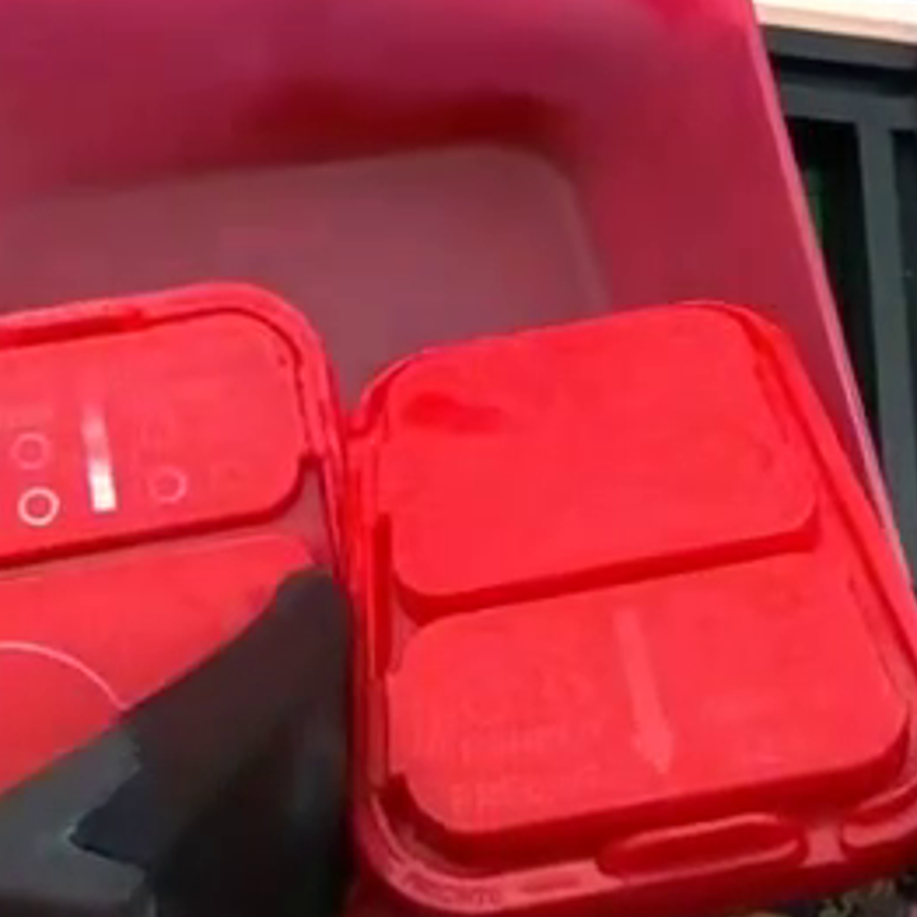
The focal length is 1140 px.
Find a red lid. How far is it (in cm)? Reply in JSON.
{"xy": [666, 726], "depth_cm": 8.3}
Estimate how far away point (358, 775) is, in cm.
8.7
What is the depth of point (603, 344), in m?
0.111
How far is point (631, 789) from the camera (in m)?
0.080
